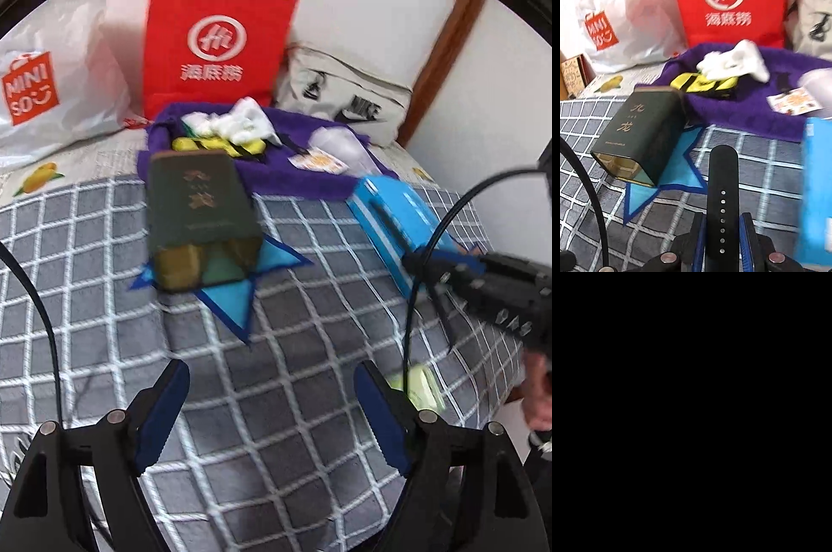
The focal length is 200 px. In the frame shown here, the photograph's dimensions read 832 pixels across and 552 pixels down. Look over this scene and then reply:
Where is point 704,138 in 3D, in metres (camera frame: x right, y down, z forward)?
(0.011, 0.003, 0.277)

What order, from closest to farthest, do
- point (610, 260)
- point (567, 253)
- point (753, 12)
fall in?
point (567, 253) < point (610, 260) < point (753, 12)

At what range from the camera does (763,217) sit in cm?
18.9

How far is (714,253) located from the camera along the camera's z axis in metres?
0.10

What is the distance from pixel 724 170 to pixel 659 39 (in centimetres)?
40.8

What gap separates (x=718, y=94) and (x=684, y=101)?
2.19 inches

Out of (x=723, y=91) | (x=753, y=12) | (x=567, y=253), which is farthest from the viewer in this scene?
(x=753, y=12)

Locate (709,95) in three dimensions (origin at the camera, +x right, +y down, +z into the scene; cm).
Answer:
(1.9, -6.0, 29.8)

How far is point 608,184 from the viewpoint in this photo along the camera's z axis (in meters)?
0.26

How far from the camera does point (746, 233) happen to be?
0.09 metres

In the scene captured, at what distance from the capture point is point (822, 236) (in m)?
0.11

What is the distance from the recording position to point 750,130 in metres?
0.26

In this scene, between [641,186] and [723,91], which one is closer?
[641,186]

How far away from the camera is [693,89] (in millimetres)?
315

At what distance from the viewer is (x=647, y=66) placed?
0.48 meters

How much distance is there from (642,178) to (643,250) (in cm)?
8.3

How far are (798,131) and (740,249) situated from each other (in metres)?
0.18

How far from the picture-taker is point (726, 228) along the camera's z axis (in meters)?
0.11

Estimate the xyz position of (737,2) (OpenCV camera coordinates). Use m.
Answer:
(0.072, -0.273, 0.344)

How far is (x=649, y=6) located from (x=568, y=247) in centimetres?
47.5

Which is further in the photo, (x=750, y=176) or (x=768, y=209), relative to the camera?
(x=750, y=176)

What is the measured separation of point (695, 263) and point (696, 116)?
9.12 inches

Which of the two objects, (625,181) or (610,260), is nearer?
(610,260)
